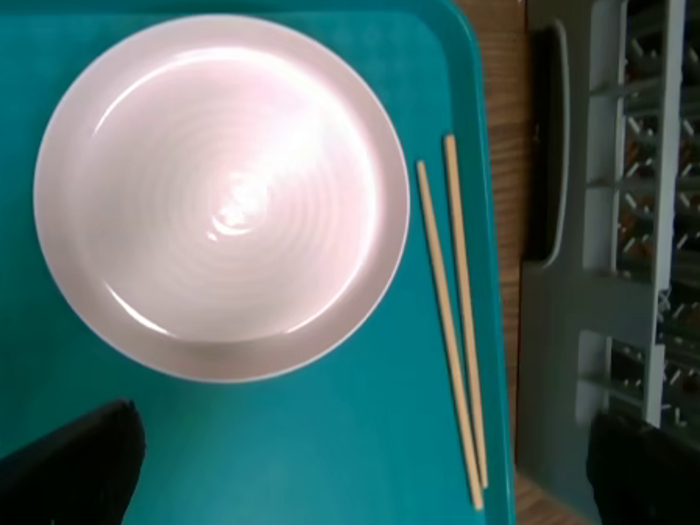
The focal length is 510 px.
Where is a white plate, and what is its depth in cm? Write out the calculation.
Pixel: (222, 176)
Opposite edges: (35, 198), (407, 198)
Span in the image = 407 − 35 = 372 px
Actual span ≈ 18.3 cm
Distance = focal length × actual span ÷ span in the image = 510 × 18.3 ÷ 372 = 25.1 cm
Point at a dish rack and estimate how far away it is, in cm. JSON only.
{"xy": [697, 134], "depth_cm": 36.2}
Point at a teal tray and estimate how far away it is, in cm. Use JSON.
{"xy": [312, 447], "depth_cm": 30.4}
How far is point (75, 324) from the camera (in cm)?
25.5
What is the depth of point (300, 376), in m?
0.30
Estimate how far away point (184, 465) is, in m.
0.28
